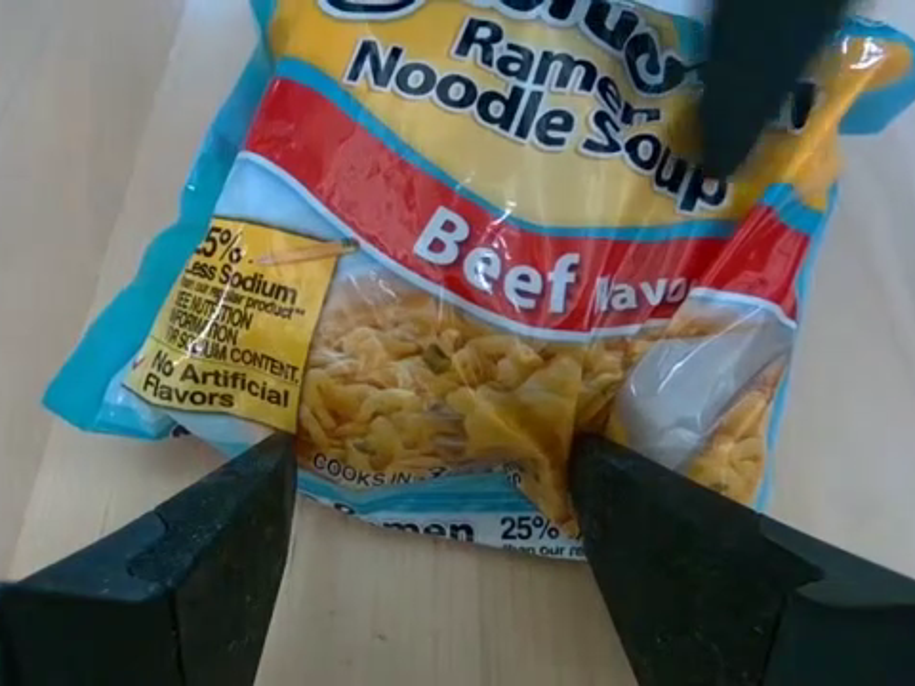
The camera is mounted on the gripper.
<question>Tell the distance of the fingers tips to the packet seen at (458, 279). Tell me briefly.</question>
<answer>Distance from the claw tips to the packet seen at (458, 279) is estimated at 0.032 m.</answer>
